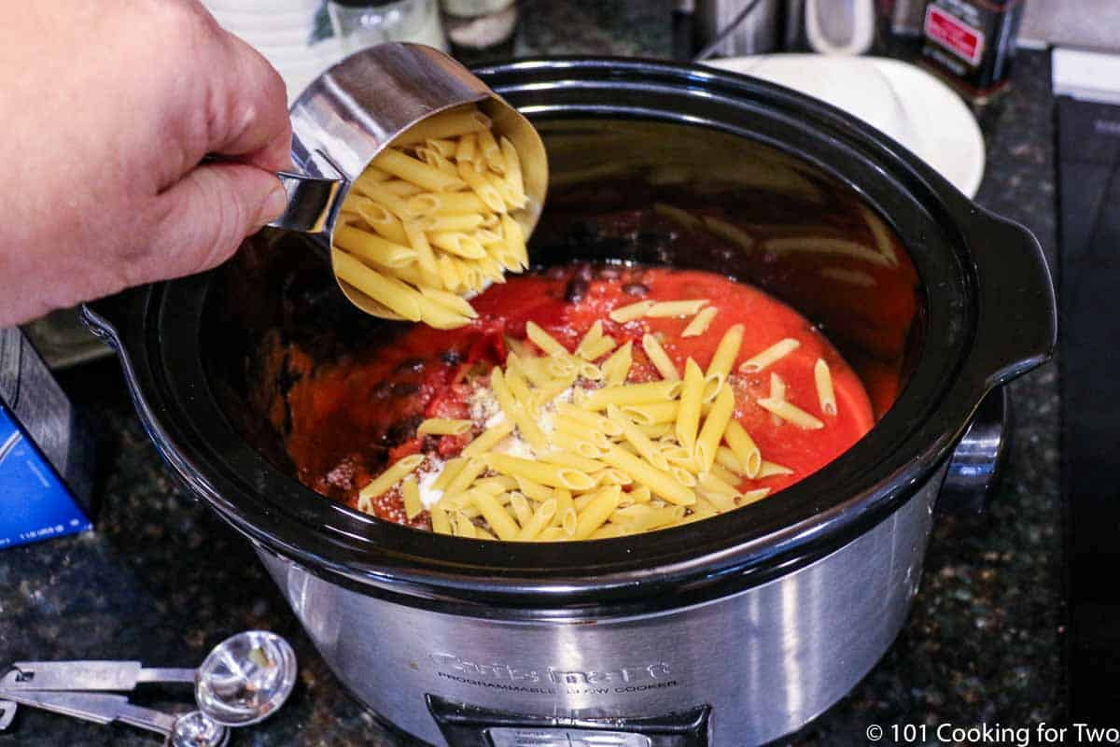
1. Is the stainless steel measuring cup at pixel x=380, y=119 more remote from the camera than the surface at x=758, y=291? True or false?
False
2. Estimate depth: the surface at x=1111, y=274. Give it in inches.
33.1
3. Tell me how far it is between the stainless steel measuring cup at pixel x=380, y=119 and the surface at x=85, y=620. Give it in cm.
26.8
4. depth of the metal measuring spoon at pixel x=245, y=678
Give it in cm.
72.6
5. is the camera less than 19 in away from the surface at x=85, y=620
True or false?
False
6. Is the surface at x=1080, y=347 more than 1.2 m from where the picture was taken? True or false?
False
